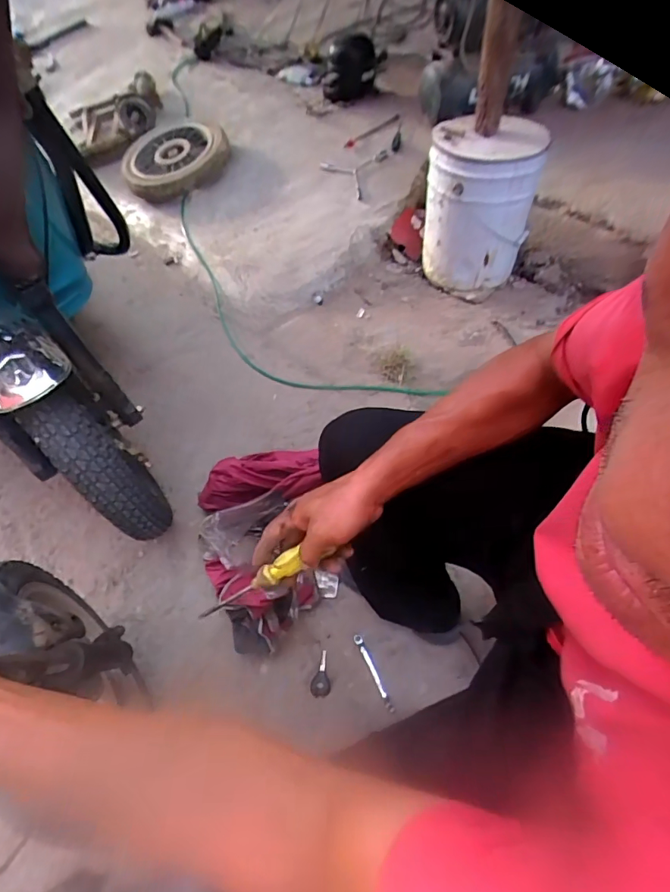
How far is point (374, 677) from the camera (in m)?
0.832
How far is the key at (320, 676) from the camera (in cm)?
85.1
